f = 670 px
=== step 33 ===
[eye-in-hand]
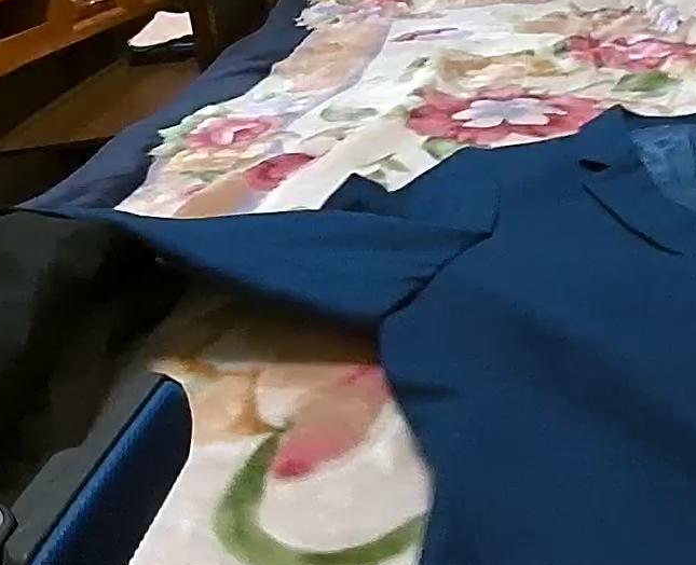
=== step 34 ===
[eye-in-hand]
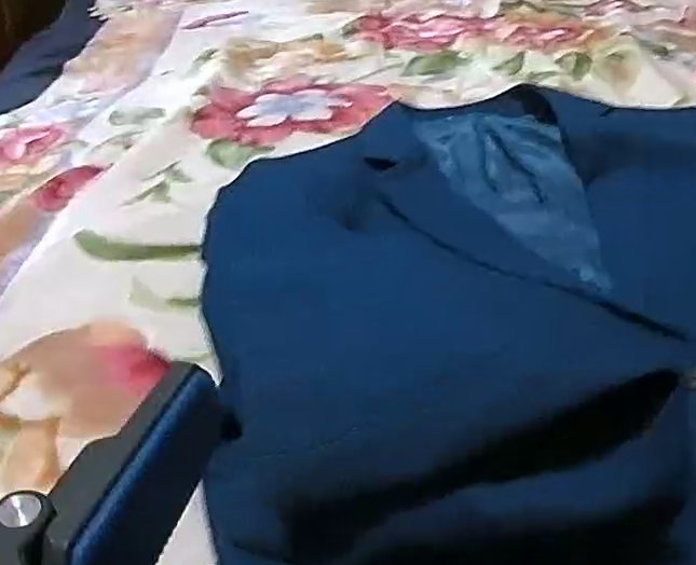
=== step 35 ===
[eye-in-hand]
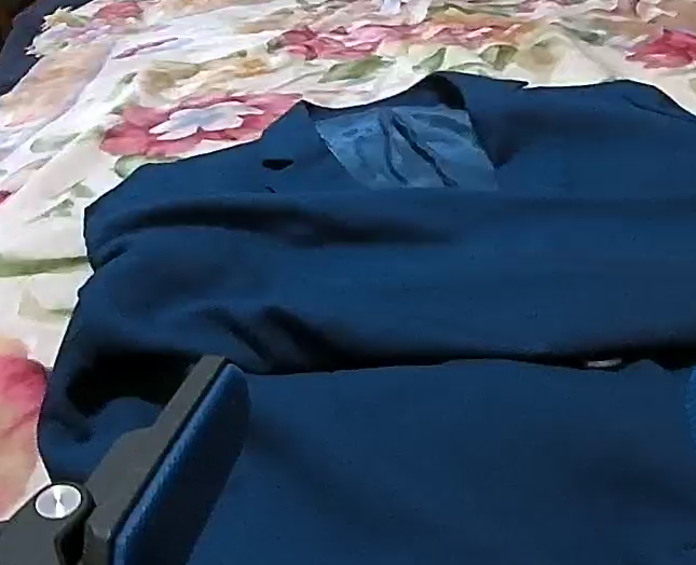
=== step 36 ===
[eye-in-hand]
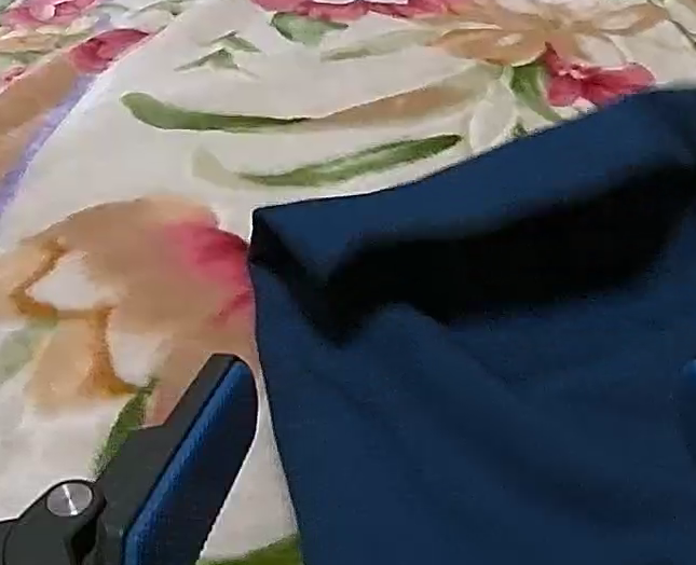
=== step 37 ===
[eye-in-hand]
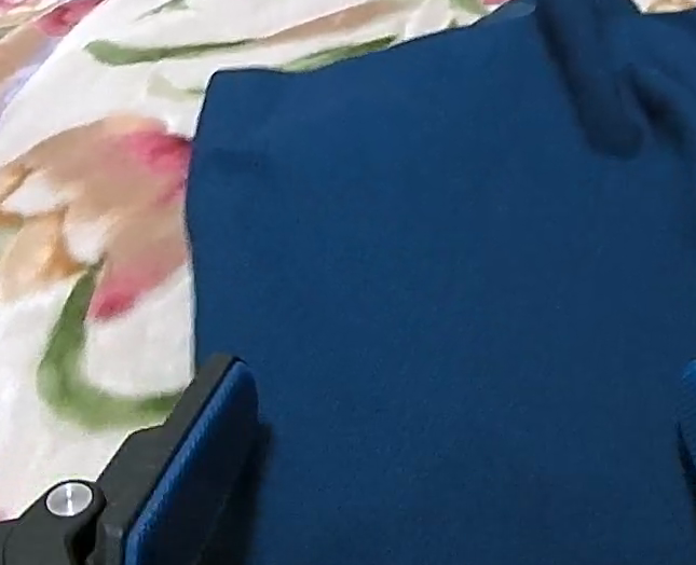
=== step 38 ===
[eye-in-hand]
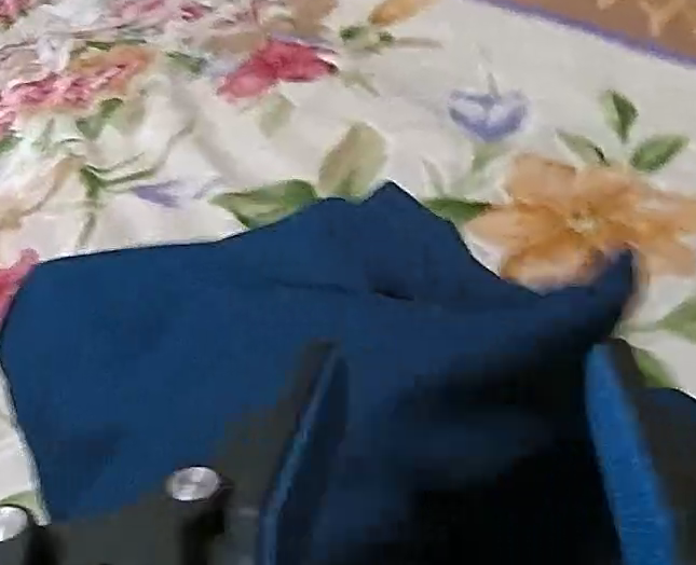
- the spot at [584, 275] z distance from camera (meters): 0.35
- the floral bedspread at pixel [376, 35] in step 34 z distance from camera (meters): 0.84
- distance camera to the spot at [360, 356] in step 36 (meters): 0.22
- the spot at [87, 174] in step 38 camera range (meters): 0.57
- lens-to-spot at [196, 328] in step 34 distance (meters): 0.36
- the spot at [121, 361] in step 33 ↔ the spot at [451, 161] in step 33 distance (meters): 0.27
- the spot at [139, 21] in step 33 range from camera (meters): 1.61
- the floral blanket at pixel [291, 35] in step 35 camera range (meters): 0.89
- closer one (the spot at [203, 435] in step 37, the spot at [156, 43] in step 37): spot at [203, 435] in step 37
